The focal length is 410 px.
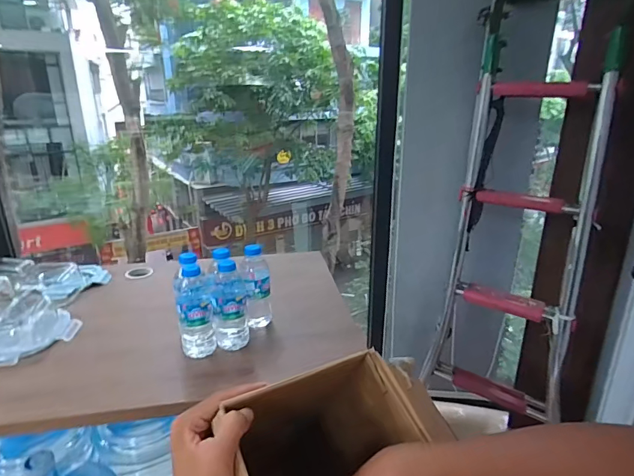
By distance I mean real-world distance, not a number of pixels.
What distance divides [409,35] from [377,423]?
1.043m

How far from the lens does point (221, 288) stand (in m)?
0.730

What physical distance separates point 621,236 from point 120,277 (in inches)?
47.76

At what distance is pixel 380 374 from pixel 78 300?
0.786 m

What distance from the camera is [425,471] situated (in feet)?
1.109

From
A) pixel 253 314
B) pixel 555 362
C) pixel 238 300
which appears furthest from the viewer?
pixel 555 362

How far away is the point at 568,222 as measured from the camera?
1037 mm

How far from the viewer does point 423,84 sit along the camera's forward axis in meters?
1.151

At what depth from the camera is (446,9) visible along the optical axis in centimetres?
108.1

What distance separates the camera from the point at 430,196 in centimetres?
121.8

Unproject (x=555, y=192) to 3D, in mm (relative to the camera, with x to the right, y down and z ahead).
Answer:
(651, -125, 1130)

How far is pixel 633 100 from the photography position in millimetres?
929

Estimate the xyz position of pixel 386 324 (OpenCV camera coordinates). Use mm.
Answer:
(250, 311, 1483)

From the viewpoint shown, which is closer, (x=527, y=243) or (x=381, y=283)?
(x=527, y=243)

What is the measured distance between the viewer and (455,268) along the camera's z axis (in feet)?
4.008

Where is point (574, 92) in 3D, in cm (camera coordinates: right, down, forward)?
(59.3, -33.5, 95.4)

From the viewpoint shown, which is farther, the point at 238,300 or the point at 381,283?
the point at 381,283

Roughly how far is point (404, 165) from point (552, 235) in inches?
17.76

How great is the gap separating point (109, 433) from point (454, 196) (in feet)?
3.714

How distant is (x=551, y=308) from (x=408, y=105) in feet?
2.226

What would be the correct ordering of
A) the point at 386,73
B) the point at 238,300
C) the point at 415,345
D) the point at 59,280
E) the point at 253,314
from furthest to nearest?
the point at 415,345, the point at 386,73, the point at 59,280, the point at 253,314, the point at 238,300

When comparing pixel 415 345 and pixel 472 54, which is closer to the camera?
pixel 472 54

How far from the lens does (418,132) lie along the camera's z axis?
120.1 cm
